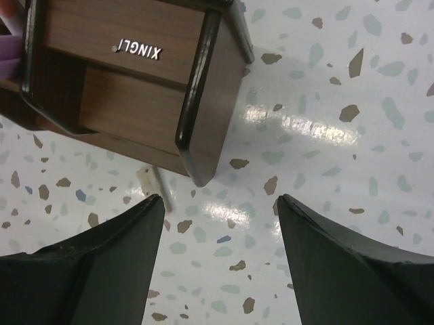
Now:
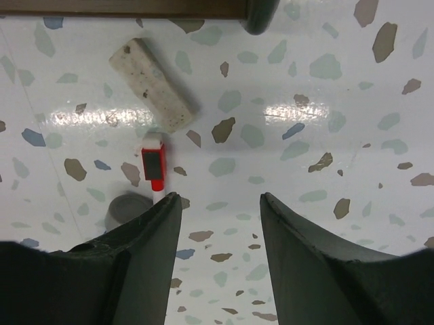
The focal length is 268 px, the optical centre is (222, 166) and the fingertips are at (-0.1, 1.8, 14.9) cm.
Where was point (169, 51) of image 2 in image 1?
[167, 176]
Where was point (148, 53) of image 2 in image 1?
[156, 175]
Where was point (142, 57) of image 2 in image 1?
[152, 176]
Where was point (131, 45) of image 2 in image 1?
[149, 169]
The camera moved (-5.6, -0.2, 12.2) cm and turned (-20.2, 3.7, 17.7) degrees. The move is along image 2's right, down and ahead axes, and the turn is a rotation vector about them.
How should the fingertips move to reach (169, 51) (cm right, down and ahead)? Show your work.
Same point in image 1: (167, 176)
Lens distortion: small
With the camera's turn undone = (167, 176) rotated by (20.2, -3.7, -17.7) degrees = (137, 100)
Disparity in y = 100 - 51 = 49 px
Pixels from centre = 100 - 166 = -66 px
Depth = (focal length × move down - pixels from centre × move ahead) / disparity = (268 × (-0.2) - (-66) × 12.2) / 49 = (-53.6 - (-805.2)) / 49 = 751.6 / 49 = 15.3 cm
Right of the camera ≈ -3.1 cm
Down from the camera ≈ -6.7 cm
From the fingertips = (right, down, depth) - fingertips = (-3.1, -6.7, 15.3) - (-0.1, 1.8, 14.9) = (-3.0, -8.5, 0.4) cm
Would the fingertips close on that exact spot? no
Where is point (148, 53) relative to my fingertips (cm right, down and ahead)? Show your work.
Same point in image 1: (156, 175)
Lens distortion: small
With the camera's turn undone = (156, 175) rotated by (20.2, -3.7, -17.7) degrees = (126, 103)
Disparity in y = 103 - 53 = 50 px
Pixels from centre = 103 - 166 = -63 px
Depth = (focal length × move down - pixels from centre × move ahead) / disparity = (268 × (-0.2) - (-63) × 12.2) / 50 = (-53.6 - (-768.6)) / 50 = 715 / 50 = 14.3 cm
Right of the camera = (x - centre x) × depth / focal length = (148 - 222) × 14.3 / 268 = -3.9 cm
Down from the camera = (y - centre y) × depth / focal length = (53 - 166) × 14.3 / 268 = -6.0 cm
From the fingertips = (right, down, depth) - fingertips = (-3.9, -6.0, 14.3) - (-0.1, 1.8, 14.9) = (-3.8, -7.8, -0.6) cm
Would the fingertips close on that exact spot? no
